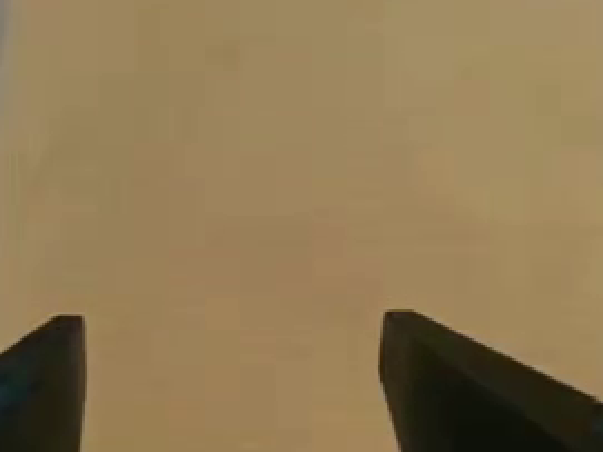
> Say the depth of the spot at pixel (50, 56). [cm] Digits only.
20.1
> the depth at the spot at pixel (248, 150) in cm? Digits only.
20.8
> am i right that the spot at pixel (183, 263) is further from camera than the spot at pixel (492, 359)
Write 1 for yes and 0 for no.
1
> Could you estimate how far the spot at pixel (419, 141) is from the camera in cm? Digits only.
21.7
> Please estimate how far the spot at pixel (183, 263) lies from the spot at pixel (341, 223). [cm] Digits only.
4.6
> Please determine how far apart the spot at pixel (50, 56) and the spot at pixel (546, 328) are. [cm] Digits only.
16.1
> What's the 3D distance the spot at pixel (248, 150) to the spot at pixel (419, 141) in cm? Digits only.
4.9
